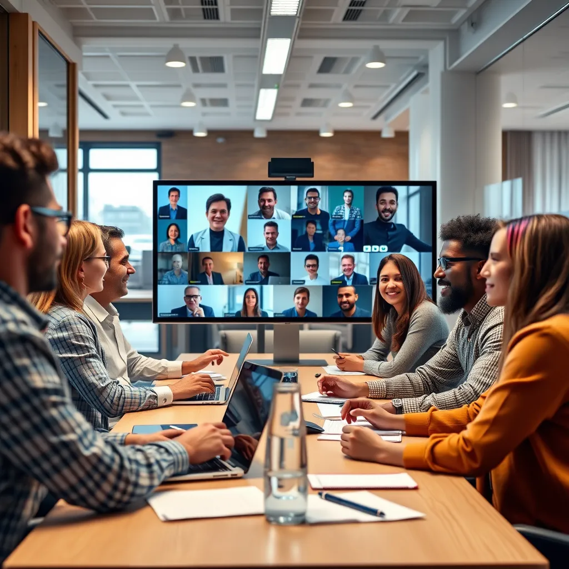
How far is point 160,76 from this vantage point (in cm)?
679

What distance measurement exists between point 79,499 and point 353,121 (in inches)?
336

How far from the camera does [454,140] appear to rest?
5.50 m

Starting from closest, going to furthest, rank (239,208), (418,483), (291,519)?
(291,519) < (418,483) < (239,208)

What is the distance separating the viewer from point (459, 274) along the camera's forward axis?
2273 mm

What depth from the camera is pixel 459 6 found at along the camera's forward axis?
487 cm

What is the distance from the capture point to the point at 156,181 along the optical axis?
2.93 m

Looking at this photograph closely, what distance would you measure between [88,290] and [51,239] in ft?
4.22

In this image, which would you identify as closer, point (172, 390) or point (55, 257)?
point (55, 257)

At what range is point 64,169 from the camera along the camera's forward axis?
4.98m

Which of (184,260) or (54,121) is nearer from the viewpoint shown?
(184,260)

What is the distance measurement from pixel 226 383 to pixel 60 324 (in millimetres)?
785

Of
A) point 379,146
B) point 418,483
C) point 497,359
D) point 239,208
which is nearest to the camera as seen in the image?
point 418,483

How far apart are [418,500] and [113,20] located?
4885 millimetres

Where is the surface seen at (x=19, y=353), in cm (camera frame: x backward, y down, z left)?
(-100, 10, 39)

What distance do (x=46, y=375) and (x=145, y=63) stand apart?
5.80m

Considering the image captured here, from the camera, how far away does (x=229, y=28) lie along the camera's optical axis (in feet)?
17.6

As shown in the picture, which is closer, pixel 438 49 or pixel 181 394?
pixel 181 394

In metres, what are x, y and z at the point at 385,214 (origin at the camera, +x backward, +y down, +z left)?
(-3.00, -0.31, -0.44)

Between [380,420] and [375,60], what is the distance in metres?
4.31

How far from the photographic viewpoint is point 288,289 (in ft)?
9.76

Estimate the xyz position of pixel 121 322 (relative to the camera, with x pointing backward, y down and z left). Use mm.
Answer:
(-9016, 500, 2136)

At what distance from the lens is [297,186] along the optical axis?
9.73ft
